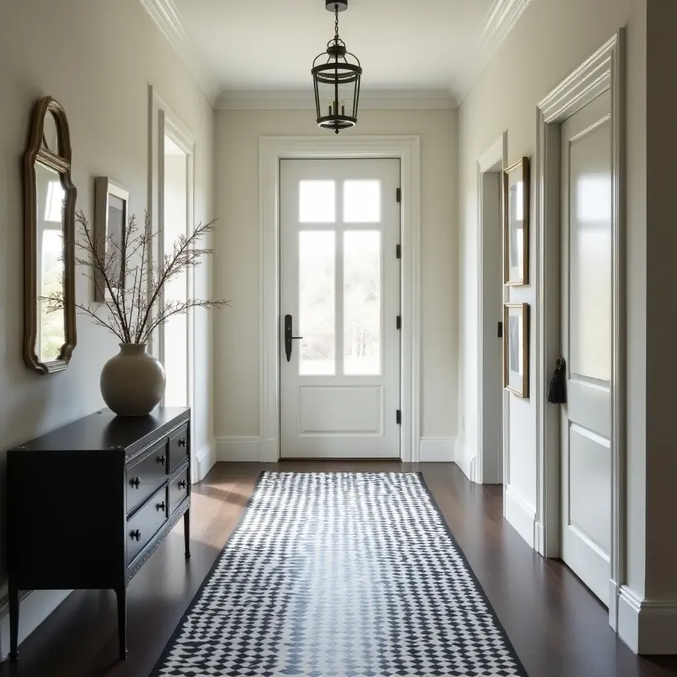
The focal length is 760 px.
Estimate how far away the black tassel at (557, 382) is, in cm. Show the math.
Edge pixels: (560, 355), (559, 404)
True size ~ 22.0 cm
Size in pixels = sqrt((560 - 559)**2 + (404 - 355)**2) = 49 px
Depth = focal length * true size / size in pixels = 760 * 22.0 / 49 = 341.2 cm
